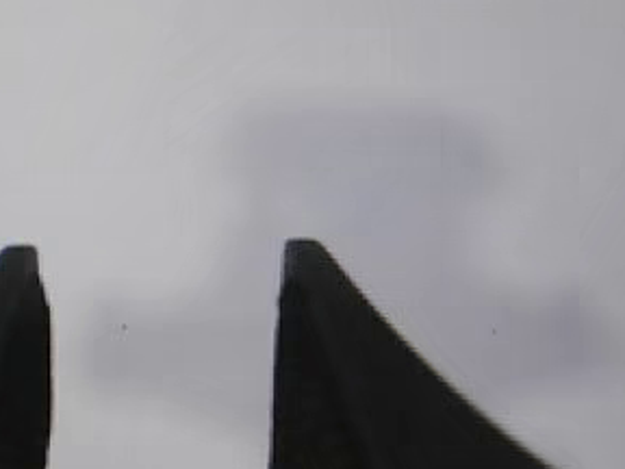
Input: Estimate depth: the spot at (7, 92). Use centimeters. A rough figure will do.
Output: 41 cm
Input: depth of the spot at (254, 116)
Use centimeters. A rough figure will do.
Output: 43 cm
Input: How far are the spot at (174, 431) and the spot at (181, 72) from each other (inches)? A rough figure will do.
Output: 6 in
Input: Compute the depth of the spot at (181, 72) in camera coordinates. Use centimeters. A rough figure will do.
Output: 43 cm
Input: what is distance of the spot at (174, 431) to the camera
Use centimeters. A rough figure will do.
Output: 36 cm
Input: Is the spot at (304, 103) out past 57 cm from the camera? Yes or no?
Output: no
